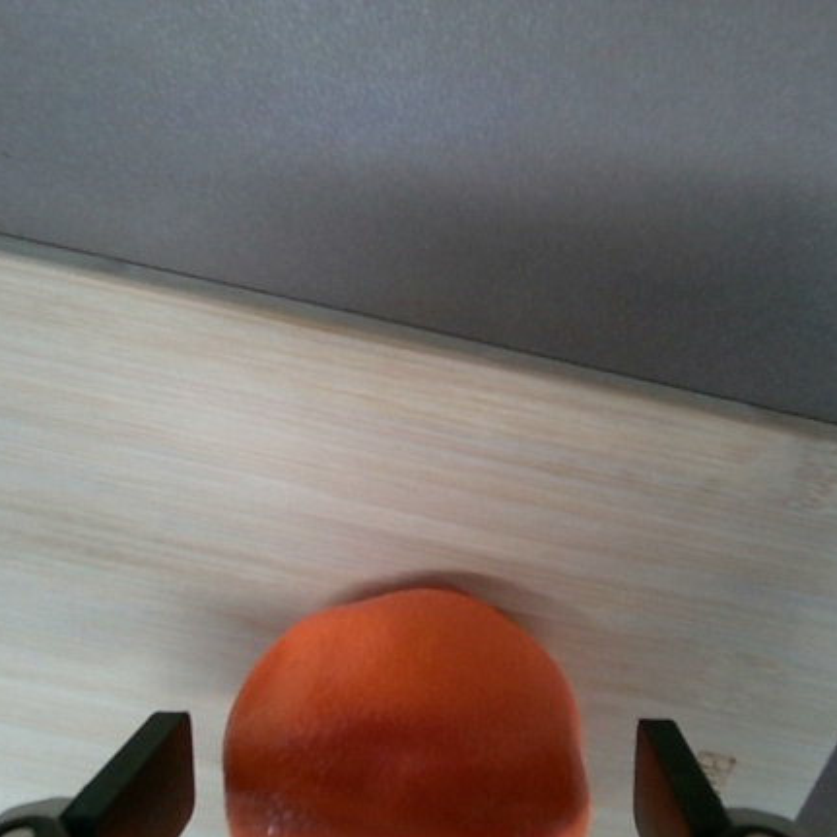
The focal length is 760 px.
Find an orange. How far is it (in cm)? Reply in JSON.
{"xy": [406, 777], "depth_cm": 12.9}
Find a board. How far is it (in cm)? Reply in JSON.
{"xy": [113, 470], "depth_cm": 16.5}
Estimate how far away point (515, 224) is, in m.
0.153
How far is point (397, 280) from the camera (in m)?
0.158
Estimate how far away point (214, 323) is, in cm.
15.2
